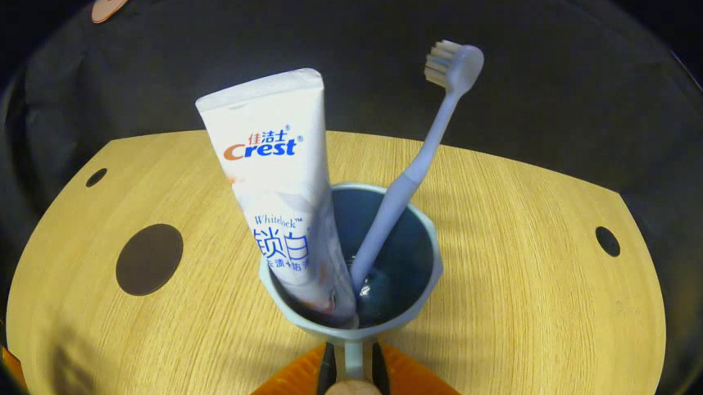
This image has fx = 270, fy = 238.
How much farther away does pixel (348,144) sit than pixel (337,35)? [m] Digits only.
0.126
how far pixel (156,131) from pixel (337,35)
[m] Digits only.
0.442
Give me the range from the camera to pixel (201,167). [m] Digits only.
0.343
Check whether the distance from the camera to pixel (224,331) exceeds 0.3 m.
No
In this image, which is closer: pixel (156,131) or pixel (514,157)?
pixel (514,157)
